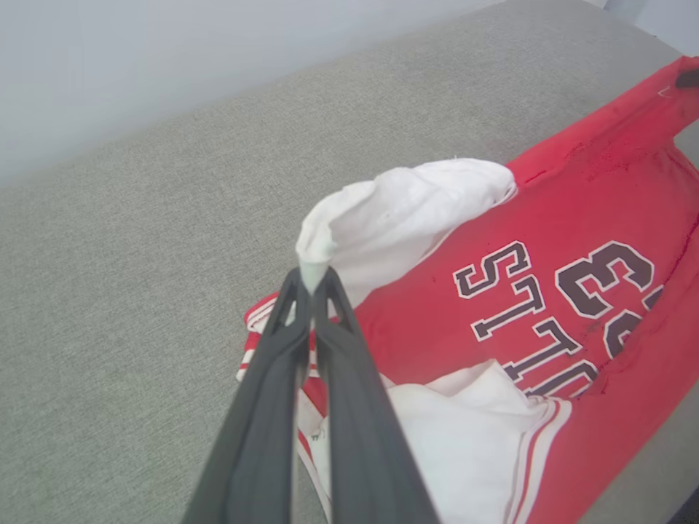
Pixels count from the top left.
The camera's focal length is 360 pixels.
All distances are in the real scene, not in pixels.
[INFO] point (x=592, y=210) distance from point (x=218, y=260): 12.4 inches
[INFO] sensor-to-point (x=139, y=474) distance: 8.1 inches
[INFO] z offset point (x=6, y=124) from point (x=218, y=260): 5.1 inches
[INFO] point (x=467, y=82) camera range: 15.5 inches
[INFO] farther item, point (x=667, y=234) vs point (x=591, y=124): point (x=667, y=234)
[INFO] sensor-to-point (x=592, y=210) distance: 12.3 inches
